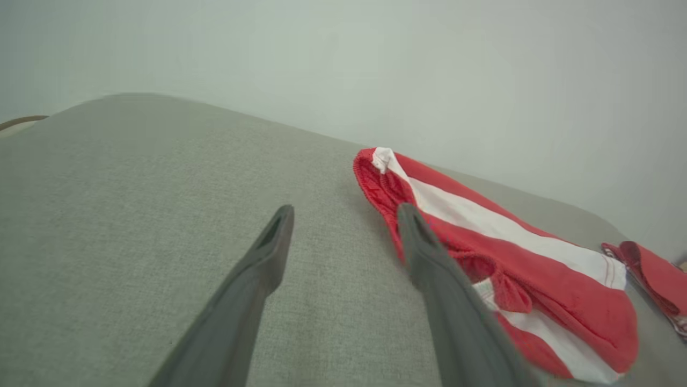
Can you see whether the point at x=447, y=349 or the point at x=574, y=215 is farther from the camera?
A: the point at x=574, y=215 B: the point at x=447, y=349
A: the point at x=574, y=215

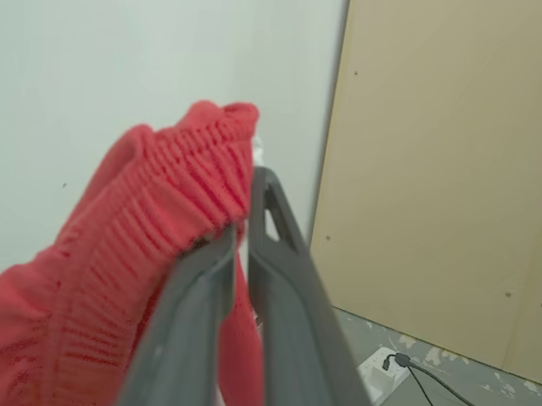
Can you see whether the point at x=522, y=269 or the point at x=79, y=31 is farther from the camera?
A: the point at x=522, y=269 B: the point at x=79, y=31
A: the point at x=522, y=269

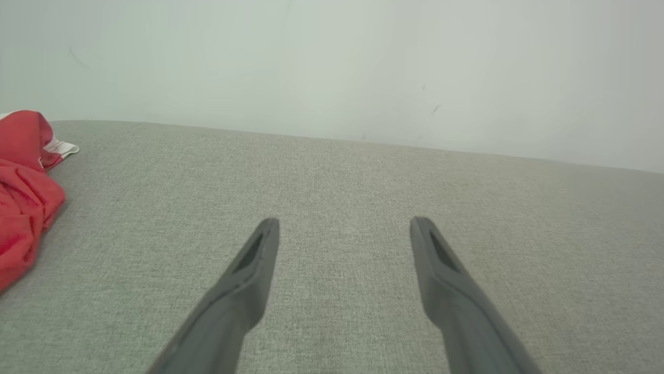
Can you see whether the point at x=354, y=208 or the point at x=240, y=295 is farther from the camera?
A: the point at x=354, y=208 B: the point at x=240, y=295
A: the point at x=354, y=208

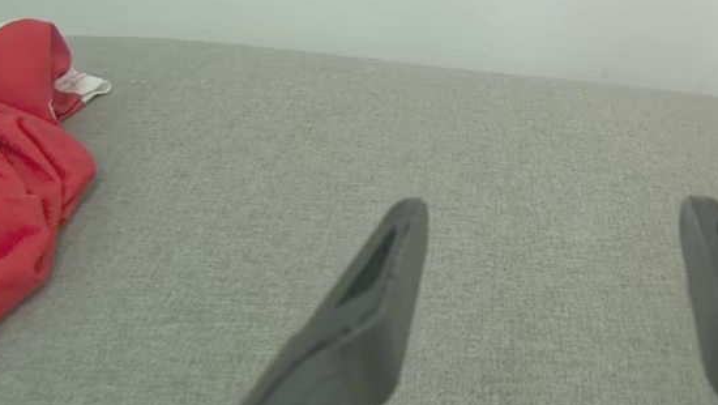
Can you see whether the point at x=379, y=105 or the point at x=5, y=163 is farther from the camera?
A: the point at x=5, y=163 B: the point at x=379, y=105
B: the point at x=379, y=105

